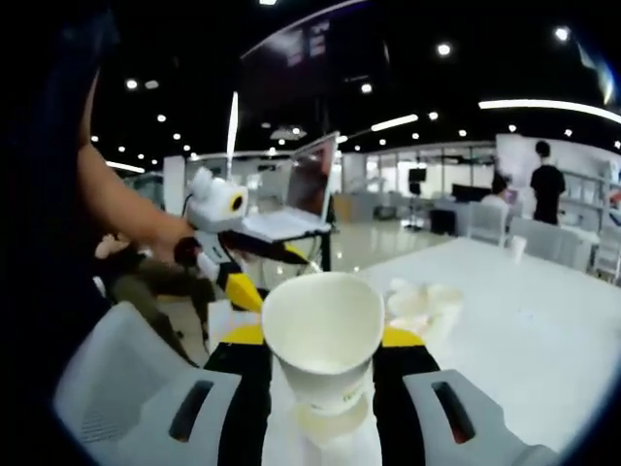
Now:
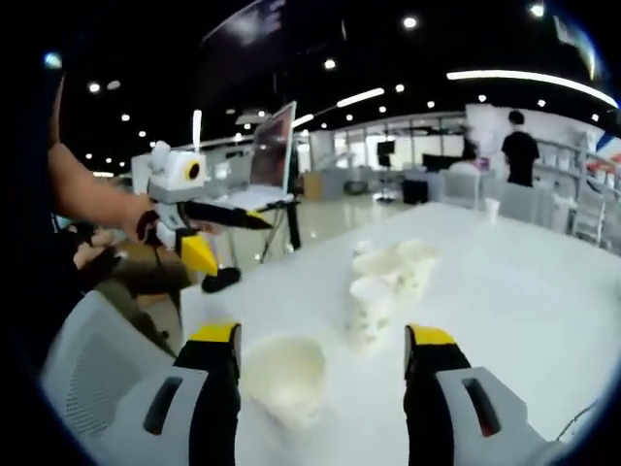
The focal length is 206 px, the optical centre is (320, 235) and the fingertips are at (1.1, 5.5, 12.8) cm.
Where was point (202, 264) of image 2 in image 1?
[248, 302]
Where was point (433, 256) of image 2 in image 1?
[460, 301]
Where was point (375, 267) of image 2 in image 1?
[406, 309]
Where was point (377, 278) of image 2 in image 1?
[408, 319]
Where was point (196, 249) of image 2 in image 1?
[244, 288]
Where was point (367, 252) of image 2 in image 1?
[399, 293]
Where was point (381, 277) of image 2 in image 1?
[412, 318]
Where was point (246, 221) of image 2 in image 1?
[284, 255]
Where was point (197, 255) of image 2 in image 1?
[244, 294]
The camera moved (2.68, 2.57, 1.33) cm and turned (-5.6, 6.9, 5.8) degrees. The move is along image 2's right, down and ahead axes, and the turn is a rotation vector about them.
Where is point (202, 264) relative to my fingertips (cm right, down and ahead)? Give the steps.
Match in image 1: (248, 302)
Lens distortion: too large to triangulate
Depth by eye ~ 19.5 cm
Right of the camera ~ -12.8 cm
Down from the camera ~ 3.1 cm
From the fingertips = (right, down, depth) - fingertips = (-12.8, 3.1, 19.5) - (1.1, 5.5, 12.8) = (-13.9, -2.4, 6.7) cm
Between the fingers? no
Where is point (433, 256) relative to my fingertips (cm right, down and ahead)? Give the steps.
Match in image 1: (460, 301)
Lens distortion: too large to triangulate
Depth by eye ~ 29.5 cm
Right of the camera ~ 18.1 cm
Down from the camera ~ 3.4 cm
From the fingertips = (right, down, depth) - fingertips = (18.1, 3.4, 29.5) - (1.1, 5.5, 12.8) = (17.0, -2.1, 16.7) cm
Between the fingers? no
